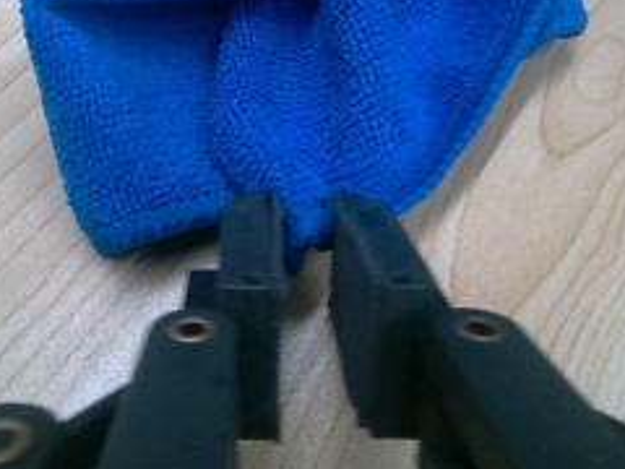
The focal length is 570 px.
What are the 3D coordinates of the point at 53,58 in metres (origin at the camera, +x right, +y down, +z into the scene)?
(-0.044, -0.030, 0.091)

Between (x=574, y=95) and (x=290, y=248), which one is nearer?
(x=290, y=248)

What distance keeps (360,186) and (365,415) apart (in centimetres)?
4.1

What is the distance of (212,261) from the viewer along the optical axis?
108 millimetres

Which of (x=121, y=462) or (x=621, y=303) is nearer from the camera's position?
(x=121, y=462)

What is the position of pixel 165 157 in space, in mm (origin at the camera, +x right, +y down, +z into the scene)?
(-25, -13, 94)

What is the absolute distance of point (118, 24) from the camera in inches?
3.87

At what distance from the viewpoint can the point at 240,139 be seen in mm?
98

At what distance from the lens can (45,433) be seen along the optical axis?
5.5cm

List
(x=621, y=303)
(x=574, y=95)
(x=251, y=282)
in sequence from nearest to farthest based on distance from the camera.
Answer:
(x=251, y=282), (x=621, y=303), (x=574, y=95)

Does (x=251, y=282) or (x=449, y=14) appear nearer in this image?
(x=251, y=282)

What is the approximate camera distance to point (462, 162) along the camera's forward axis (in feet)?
0.439

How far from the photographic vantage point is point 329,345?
0.112m

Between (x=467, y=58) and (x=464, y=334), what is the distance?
0.220ft

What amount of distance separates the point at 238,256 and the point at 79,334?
0.048 metres

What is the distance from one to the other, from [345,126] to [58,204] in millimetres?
65

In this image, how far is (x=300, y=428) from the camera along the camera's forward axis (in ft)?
0.346

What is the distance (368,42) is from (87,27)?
5.1cm

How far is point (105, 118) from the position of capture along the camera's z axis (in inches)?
3.57

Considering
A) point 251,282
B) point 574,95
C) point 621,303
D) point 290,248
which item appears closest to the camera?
point 251,282

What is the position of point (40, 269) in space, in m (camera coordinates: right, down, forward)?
(-0.057, 0.007, 0.112)

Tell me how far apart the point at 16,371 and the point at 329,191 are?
0.224 feet

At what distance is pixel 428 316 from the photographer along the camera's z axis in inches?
2.96
